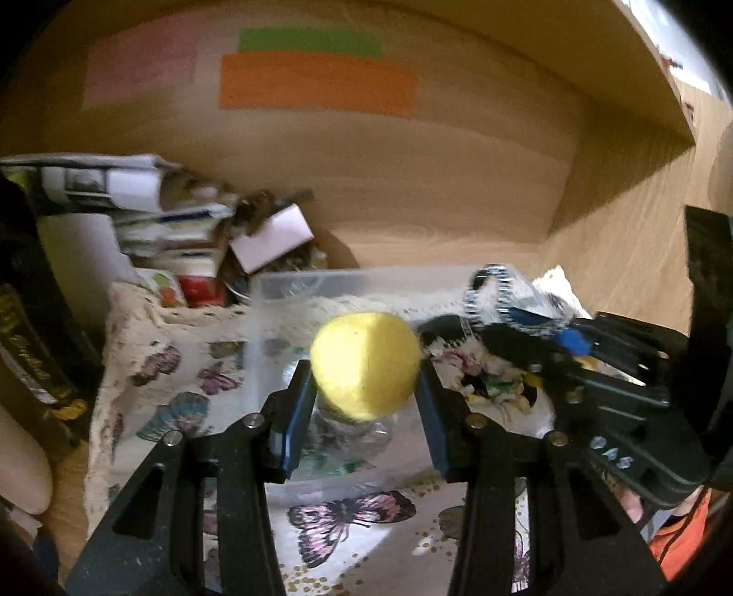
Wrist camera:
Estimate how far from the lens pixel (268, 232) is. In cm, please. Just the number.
23.6
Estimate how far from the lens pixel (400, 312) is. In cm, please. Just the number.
29.3
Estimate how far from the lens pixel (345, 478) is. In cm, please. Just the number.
10.5
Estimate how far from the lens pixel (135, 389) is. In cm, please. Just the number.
16.9
